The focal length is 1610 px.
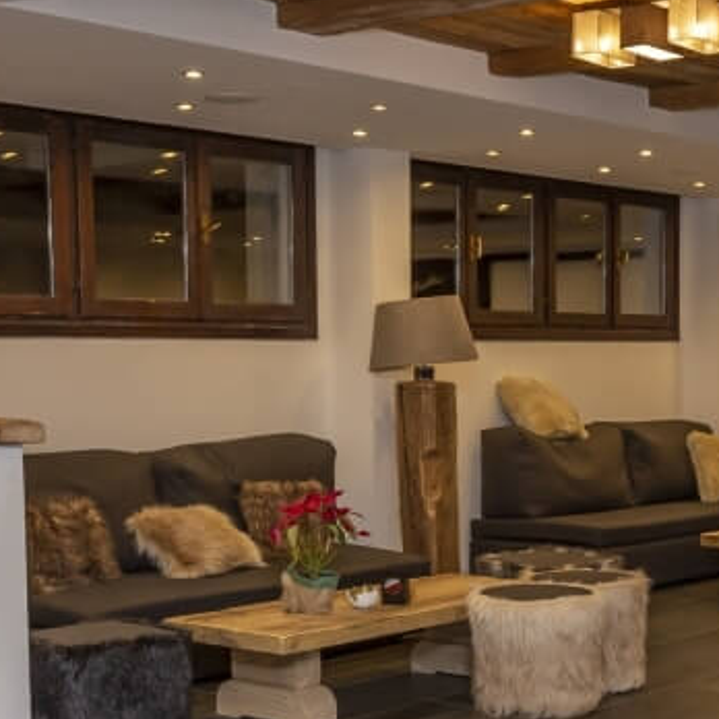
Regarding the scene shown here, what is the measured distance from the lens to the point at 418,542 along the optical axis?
8.05 m

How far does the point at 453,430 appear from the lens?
8.04 metres

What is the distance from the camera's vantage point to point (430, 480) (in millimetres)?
7999

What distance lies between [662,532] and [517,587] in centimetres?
301

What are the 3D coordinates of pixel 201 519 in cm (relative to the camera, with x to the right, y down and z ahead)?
(-65, 66, 668)

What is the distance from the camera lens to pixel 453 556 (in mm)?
8052

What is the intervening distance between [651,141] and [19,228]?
315cm

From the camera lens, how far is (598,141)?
26.7 ft

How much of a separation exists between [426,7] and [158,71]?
3.95 ft

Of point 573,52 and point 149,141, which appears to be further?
point 149,141

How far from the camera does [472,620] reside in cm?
579

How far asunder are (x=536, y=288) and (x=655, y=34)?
158 inches

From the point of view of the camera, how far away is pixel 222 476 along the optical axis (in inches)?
283

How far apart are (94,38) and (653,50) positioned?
77.1 inches

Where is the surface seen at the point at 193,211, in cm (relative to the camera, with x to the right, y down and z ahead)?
(-77, -69, 780)

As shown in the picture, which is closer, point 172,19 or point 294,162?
point 172,19

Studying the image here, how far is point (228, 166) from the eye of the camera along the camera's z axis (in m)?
8.03

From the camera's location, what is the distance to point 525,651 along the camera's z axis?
5620mm

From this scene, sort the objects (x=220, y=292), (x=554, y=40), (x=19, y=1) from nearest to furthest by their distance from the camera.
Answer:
1. (x=19, y=1)
2. (x=554, y=40)
3. (x=220, y=292)

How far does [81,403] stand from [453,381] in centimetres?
250

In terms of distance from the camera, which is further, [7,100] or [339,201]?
[339,201]

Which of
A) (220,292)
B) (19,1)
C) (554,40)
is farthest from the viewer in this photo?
(220,292)

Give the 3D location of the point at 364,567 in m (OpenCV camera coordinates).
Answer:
(0.02, 0.86, 6.65)
